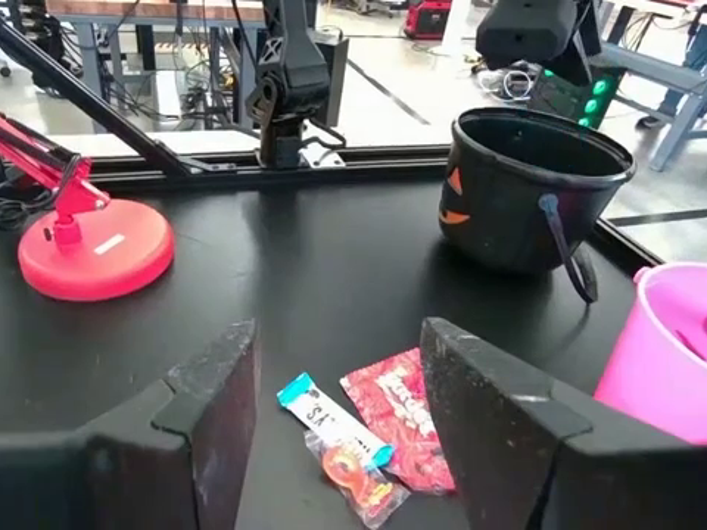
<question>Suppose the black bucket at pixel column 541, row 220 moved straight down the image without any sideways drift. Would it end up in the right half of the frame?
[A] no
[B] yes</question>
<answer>[B]</answer>
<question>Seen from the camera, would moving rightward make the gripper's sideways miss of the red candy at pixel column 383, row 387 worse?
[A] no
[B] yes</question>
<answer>[A]</answer>
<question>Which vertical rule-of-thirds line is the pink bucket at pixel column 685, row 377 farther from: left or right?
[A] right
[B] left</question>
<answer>[B]</answer>
